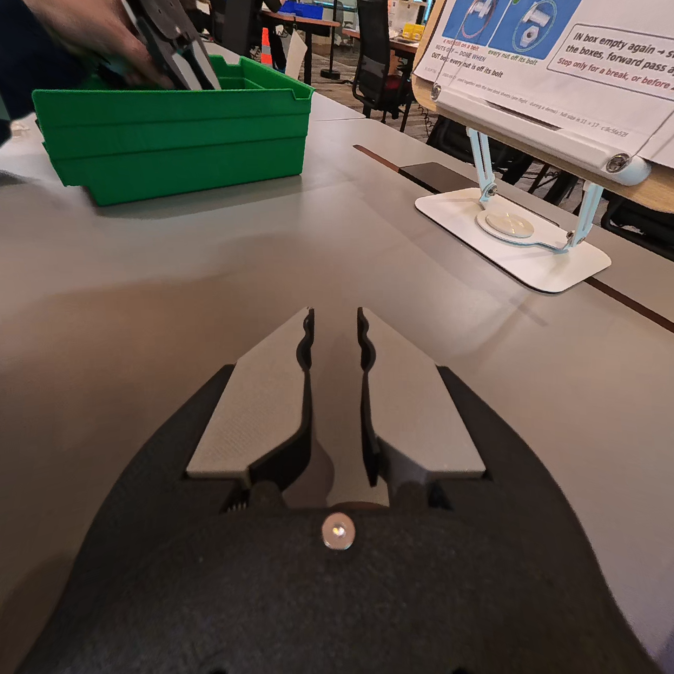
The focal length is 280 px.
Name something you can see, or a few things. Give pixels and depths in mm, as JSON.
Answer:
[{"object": "white stand", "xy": [510, 233], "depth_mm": 363}, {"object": "instruction sheet", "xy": [569, 54], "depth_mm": 224}, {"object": "green bin", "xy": [175, 146], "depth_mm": 312}, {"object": "grey table", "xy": [218, 273], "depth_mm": 267}]

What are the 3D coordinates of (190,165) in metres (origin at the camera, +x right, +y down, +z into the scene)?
(-0.174, -0.203, 0.336)

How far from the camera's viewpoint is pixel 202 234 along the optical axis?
1.002ft

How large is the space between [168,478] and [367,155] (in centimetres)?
59.7

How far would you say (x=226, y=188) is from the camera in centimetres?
37.9

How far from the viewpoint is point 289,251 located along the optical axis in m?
0.304

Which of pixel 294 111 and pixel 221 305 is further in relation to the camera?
pixel 294 111

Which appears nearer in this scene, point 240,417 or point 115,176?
point 240,417

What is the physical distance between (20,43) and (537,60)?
0.479 meters

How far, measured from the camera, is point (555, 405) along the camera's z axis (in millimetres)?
213

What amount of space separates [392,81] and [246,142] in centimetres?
279.2

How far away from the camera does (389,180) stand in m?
0.458

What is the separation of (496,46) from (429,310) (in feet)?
0.823

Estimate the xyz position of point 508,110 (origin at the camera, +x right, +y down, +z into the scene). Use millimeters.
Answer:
(157, -208, 259)

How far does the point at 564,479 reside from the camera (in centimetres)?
17.8

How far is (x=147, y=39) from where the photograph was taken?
11.74 inches

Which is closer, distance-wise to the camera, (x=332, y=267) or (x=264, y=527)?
(x=264, y=527)

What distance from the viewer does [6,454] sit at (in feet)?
0.503
